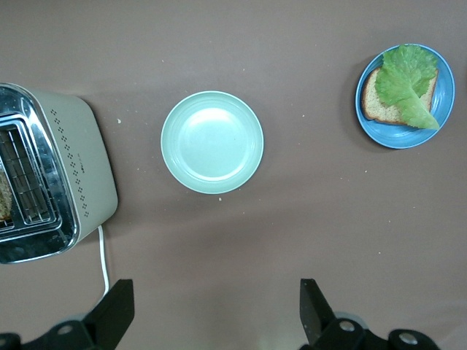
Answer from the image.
Estimate the offset from the camera to the toaster in centimetres, expressed along x right, y down, z forward. Answer: [-24.8, 2.1, 39.4]
